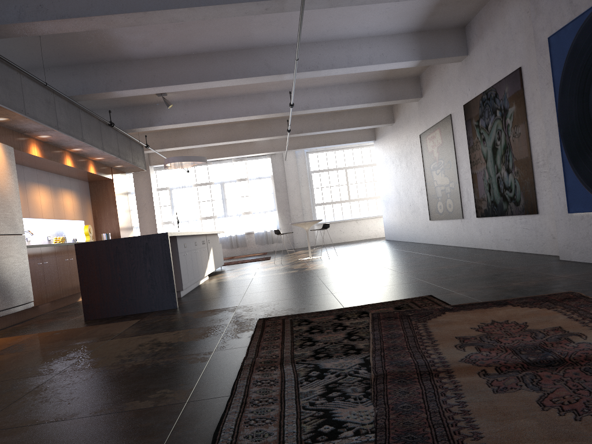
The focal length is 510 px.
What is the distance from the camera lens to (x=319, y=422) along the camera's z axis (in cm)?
208

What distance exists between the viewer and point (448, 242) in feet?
37.3

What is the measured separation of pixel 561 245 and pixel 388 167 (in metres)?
10.1

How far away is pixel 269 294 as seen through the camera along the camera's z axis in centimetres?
664

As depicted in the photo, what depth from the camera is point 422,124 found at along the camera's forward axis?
12221mm

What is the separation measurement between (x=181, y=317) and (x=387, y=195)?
1212 centimetres

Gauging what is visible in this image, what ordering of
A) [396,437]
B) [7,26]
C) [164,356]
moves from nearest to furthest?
[396,437]
[164,356]
[7,26]

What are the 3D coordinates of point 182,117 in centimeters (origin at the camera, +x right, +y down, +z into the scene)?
(-306, -262, 1155)

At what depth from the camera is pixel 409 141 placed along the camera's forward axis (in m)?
13.5

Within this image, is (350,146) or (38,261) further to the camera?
(350,146)

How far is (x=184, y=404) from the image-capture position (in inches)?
102

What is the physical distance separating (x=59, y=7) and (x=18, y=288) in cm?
363

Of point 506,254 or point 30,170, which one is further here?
point 30,170

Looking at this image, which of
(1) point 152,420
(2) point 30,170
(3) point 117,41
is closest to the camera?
(1) point 152,420

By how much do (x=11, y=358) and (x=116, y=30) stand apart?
16.4 ft

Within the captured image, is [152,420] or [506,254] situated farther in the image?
[506,254]

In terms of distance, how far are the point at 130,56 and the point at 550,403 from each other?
842 cm

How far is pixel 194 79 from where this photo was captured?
8705 mm

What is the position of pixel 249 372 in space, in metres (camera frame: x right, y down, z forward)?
(-0.39, 0.80, 2.93)

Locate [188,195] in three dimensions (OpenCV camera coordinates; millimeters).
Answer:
(-5047, -1460, 19928)

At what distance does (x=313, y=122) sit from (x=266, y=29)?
6644 millimetres

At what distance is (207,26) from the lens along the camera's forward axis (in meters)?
7.65

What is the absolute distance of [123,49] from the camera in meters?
8.13
